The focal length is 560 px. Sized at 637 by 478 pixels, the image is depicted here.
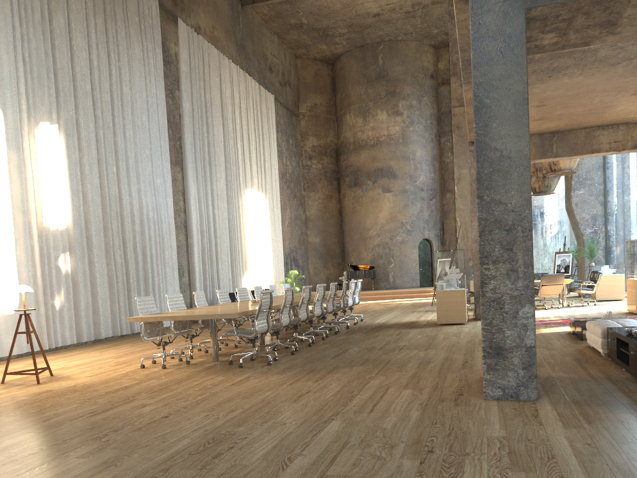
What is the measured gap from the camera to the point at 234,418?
4.69 m

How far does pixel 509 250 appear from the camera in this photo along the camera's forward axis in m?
4.84

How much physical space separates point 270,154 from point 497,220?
1891cm

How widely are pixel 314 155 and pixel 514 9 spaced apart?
76.8ft

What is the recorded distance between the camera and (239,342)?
10291mm

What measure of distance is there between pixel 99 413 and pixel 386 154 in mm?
22731

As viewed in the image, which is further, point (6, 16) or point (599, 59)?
point (6, 16)

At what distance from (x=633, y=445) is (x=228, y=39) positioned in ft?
64.8

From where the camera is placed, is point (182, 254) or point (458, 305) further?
point (182, 254)

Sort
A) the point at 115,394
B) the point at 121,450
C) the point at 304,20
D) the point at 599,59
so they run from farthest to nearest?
1. the point at 304,20
2. the point at 599,59
3. the point at 115,394
4. the point at 121,450

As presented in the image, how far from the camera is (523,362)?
15.6 feet

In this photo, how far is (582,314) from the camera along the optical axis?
1220cm

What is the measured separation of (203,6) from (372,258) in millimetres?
12818

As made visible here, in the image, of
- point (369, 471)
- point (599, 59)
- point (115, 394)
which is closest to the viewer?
point (369, 471)

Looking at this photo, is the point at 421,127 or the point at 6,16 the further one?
the point at 421,127

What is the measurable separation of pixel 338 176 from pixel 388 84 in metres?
4.94

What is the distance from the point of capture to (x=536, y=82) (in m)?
8.74

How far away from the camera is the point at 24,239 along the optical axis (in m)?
10.4

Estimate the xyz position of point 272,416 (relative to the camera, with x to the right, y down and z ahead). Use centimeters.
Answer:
(-40, 151, 468)

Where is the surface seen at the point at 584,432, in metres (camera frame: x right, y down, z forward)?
(1.82, 1.32, 3.71)

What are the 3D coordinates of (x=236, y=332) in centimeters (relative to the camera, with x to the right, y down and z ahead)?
(-113, 128, 769)

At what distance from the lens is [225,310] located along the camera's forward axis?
800 cm

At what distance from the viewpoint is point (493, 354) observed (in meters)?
4.83
